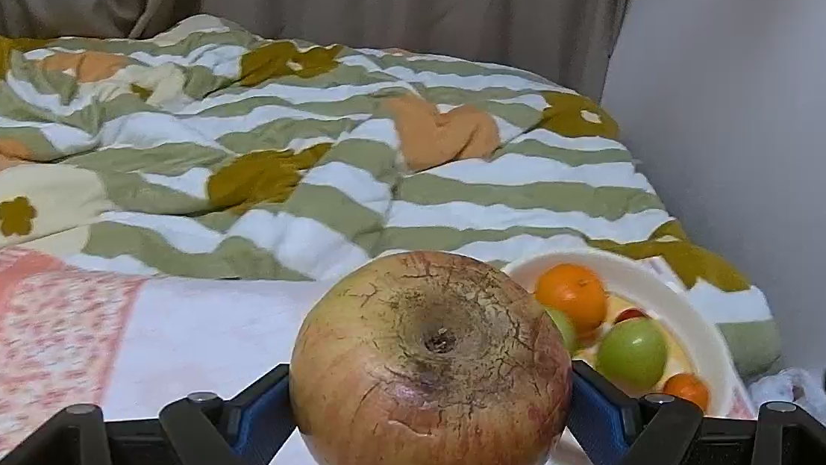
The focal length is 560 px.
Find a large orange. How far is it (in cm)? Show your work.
Position in the image: (566, 286)
Edge pixels: (546, 270), (604, 318)
Size in pixels = sqrt((604 - 546)^2 + (318 - 270)^2) = 75 px
Actual size ≈ 5.6 cm
Depth = focal length * actual size / size in pixels = 560 * 5.6 / 75 = 41.8 cm
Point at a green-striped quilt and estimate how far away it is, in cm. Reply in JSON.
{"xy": [206, 148], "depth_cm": 83.4}
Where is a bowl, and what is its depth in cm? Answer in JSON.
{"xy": [624, 277], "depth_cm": 45.7}
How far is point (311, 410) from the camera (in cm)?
11.6
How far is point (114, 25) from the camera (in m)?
1.178
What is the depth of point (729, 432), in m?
0.091
